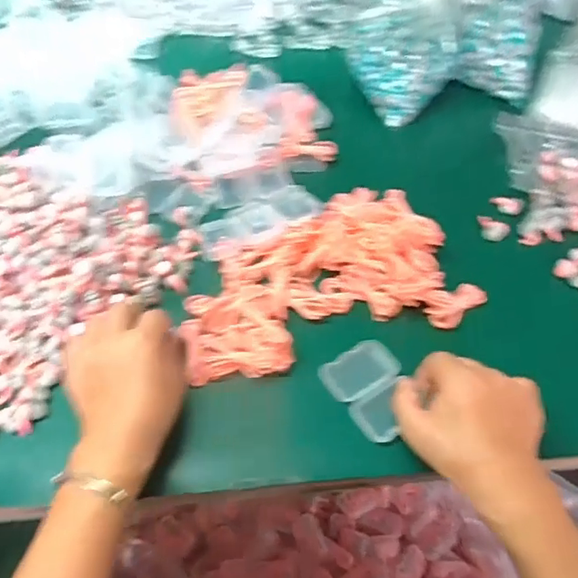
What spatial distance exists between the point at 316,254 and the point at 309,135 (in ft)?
0.612

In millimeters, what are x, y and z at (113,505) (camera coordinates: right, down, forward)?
(-108, 133, 308)

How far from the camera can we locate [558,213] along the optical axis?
56.6cm

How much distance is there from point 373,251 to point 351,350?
0.099 metres

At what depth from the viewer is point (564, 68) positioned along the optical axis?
688 millimetres

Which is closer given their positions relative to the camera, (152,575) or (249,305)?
(249,305)

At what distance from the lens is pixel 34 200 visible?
0.447 meters

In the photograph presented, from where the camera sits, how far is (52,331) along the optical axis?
16.71 inches

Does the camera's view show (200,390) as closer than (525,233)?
Yes

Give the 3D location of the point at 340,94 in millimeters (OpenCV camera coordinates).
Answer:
(72, -280, 813)

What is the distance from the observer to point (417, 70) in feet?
2.155

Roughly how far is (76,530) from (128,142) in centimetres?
36.9

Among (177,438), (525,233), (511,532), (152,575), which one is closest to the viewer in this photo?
(511,532)

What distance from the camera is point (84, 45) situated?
73.5cm

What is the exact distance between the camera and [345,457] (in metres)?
0.395

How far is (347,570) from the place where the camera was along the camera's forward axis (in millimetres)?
628

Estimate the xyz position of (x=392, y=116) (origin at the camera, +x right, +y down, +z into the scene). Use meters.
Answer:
(0.119, -0.201, 0.663)

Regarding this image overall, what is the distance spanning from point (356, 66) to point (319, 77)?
13.9 centimetres

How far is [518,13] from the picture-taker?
689 mm

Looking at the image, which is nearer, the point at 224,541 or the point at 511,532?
the point at 511,532

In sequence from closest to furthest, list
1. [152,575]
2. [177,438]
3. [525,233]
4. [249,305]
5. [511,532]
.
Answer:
1. [511,532]
2. [177,438]
3. [249,305]
4. [525,233]
5. [152,575]

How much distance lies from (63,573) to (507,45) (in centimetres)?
71.1

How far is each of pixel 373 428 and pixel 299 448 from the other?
5.8 cm
